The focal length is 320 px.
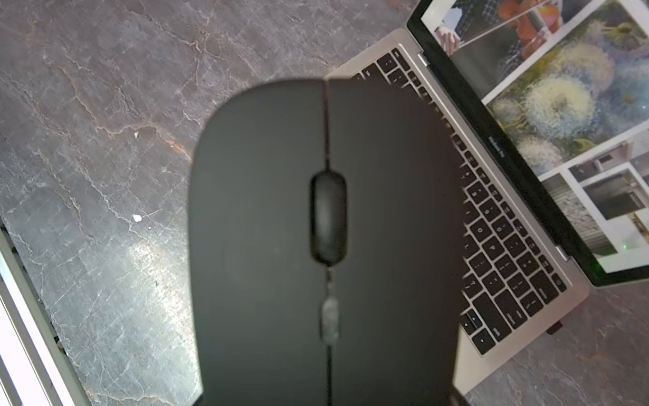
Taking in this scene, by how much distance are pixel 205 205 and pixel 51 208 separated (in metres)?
0.355

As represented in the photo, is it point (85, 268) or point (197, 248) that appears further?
point (85, 268)

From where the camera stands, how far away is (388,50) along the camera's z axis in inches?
13.23

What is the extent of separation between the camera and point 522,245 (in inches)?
11.83

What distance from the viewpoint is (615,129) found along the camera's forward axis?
23.9 centimetres

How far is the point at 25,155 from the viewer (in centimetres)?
32.6

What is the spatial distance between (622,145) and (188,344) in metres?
0.390

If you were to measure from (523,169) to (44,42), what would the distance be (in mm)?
508

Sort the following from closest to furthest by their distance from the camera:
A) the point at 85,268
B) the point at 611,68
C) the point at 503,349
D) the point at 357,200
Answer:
the point at 357,200 → the point at 611,68 → the point at 503,349 → the point at 85,268

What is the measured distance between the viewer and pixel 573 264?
11.69 inches

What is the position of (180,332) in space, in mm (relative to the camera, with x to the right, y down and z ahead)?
(-135, 113, 296)

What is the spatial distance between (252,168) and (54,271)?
1.158 feet

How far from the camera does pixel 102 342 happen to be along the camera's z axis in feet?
0.966

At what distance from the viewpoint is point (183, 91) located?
33.8 centimetres

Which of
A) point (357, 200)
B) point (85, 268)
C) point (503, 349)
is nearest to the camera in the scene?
point (357, 200)

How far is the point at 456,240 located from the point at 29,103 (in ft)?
1.452

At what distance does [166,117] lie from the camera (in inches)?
13.10

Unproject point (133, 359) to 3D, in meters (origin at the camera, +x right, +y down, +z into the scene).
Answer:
(-0.177, 0.136, 0.292)

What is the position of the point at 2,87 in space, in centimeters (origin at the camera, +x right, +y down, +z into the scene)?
(-33.8, -11.2, 33.9)

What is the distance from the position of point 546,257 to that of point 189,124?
0.370 meters

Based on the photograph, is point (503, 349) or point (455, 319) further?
point (503, 349)

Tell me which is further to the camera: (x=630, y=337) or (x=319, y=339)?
(x=630, y=337)

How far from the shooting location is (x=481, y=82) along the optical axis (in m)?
0.302
